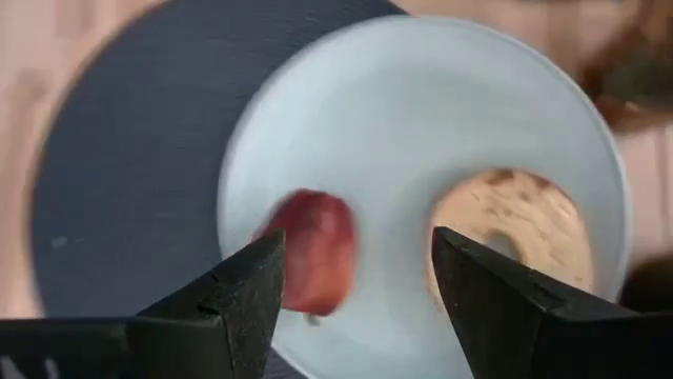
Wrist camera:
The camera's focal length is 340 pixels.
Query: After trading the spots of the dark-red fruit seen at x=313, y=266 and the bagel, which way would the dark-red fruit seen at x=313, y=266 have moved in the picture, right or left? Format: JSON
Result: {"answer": "right"}
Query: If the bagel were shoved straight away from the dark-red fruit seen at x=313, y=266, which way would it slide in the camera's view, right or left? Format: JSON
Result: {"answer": "right"}
